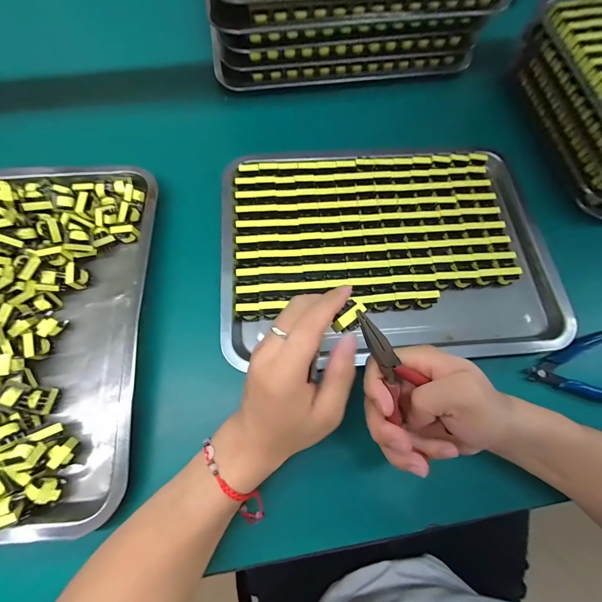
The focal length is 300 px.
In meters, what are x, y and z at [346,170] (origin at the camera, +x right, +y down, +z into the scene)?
(0.060, -0.169, 0.391)

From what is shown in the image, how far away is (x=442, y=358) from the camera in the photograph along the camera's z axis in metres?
0.229

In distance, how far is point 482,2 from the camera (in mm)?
394

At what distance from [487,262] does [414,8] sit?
342 millimetres

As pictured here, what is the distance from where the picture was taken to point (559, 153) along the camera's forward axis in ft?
1.330

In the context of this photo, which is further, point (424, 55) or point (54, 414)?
point (424, 55)

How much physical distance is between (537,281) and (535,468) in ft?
0.686

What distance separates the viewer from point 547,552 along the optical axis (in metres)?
0.549

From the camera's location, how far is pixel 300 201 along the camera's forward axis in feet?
1.206

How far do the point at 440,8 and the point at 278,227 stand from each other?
35.6cm

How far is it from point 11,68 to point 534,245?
35.81 inches

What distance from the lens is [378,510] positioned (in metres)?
0.299

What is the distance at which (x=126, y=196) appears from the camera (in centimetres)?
35.3

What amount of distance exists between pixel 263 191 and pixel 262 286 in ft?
0.416

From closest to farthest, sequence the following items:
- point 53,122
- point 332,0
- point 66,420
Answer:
point 66,420 → point 332,0 → point 53,122

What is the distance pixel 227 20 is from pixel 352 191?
0.869ft

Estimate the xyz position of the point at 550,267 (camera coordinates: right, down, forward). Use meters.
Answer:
(0.288, -0.039, 0.348)

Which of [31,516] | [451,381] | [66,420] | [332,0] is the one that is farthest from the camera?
[332,0]

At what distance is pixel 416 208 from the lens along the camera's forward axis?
0.370 m

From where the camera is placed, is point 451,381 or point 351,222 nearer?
point 451,381

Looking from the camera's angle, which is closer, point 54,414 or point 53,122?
point 54,414

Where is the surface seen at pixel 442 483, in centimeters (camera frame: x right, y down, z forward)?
(13.8, 17.8, 29.4)

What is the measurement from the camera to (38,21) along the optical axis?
0.544 m
